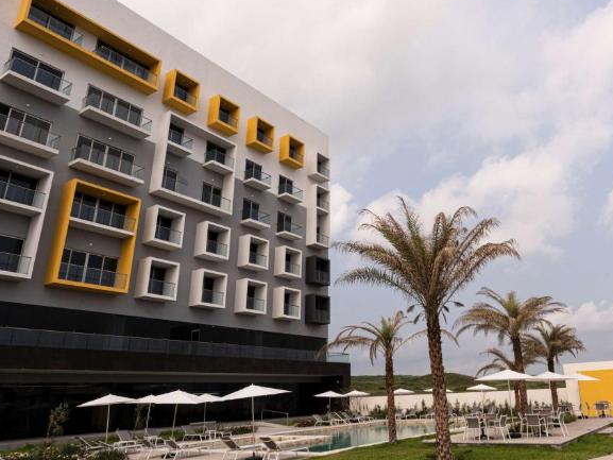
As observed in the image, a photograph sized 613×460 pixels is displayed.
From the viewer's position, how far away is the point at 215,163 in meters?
35.5

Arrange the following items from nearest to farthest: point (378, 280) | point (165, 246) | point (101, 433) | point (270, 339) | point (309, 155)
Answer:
1. point (378, 280)
2. point (101, 433)
3. point (165, 246)
4. point (270, 339)
5. point (309, 155)

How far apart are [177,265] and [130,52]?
1352 centimetres

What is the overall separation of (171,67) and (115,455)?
25377mm

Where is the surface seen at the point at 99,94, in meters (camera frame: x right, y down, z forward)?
(-11.64, -7.92, 30.77)

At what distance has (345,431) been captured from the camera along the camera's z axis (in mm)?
27751

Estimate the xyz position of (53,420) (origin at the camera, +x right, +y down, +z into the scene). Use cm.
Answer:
(-1076, 829, 2427)

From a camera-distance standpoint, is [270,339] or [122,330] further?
[270,339]

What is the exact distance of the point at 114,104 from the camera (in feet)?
101

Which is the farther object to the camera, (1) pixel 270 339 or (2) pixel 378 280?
(1) pixel 270 339

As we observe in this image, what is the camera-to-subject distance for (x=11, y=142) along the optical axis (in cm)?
2652

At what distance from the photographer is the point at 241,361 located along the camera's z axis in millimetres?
32081

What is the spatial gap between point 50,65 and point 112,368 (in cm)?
1626

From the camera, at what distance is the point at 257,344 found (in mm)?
36326

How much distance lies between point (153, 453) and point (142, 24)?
26.3m

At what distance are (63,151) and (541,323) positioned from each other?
90.6 ft

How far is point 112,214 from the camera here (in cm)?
2980

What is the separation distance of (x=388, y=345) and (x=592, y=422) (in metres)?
11.2

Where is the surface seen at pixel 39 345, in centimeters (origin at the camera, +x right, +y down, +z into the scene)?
(-1128, 499, 2406)

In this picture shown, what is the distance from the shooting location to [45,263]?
2683 centimetres

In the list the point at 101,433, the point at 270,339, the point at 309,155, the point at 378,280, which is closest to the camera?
the point at 378,280

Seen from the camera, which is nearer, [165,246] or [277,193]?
[165,246]

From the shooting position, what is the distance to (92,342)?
2586cm
